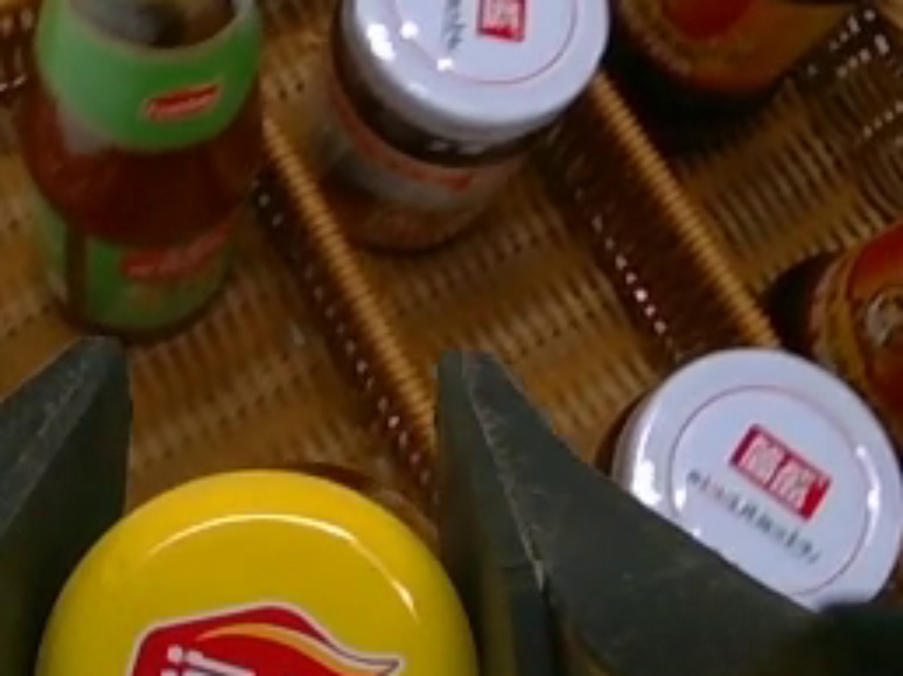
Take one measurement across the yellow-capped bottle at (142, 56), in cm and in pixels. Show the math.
True size ≈ 3.9 cm
Edges: (35, 52), (255, 62)
Size in the image = √((255 − 35)² + (62 − 52)²) = 220 px
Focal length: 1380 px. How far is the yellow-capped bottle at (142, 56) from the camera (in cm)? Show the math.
Depth = focal length × true size ÷ size in the image = 1380 × 3.9 ÷ 220 = 24.5 cm
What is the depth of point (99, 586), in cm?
9.9
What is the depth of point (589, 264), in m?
0.404
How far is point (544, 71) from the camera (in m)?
0.313
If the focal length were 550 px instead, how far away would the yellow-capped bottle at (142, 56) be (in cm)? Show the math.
Depth = focal length × true size ÷ size in the image = 550 × 3.9 ÷ 220 = 9.8 cm
